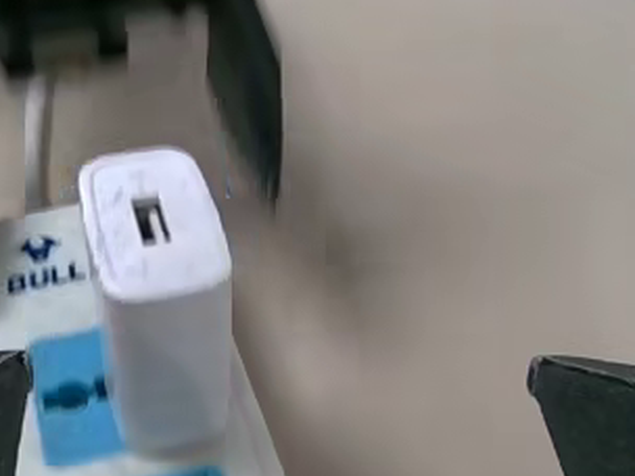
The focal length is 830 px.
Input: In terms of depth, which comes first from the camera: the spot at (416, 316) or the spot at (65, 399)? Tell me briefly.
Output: The closer one is the spot at (65, 399).
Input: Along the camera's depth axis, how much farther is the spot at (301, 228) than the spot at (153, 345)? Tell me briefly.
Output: 0.117 metres farther.
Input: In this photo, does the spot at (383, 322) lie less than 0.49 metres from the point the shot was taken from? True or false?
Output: true
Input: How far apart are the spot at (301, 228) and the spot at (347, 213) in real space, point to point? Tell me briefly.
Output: roughly 0.017 metres
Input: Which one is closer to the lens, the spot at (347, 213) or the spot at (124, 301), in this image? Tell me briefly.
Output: The nearer one is the spot at (124, 301).
